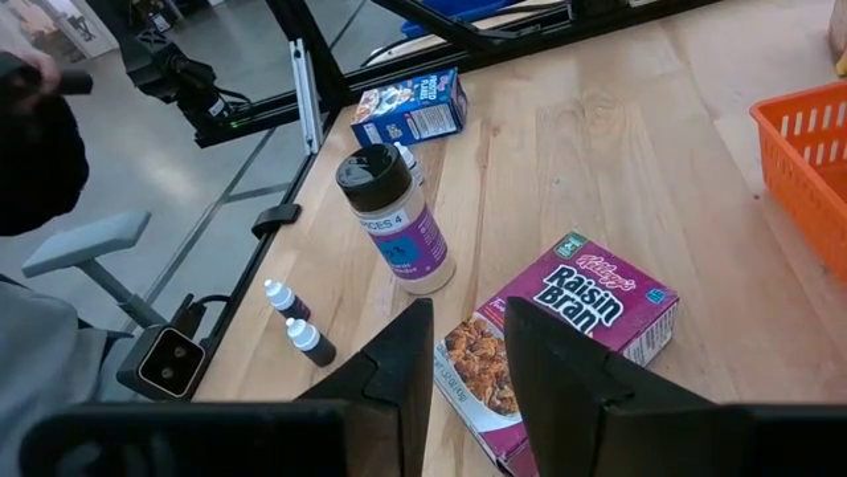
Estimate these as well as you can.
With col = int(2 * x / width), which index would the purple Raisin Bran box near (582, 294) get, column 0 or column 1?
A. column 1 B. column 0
A. column 1
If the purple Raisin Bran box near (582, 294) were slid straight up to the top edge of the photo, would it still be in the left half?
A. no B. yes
A. no
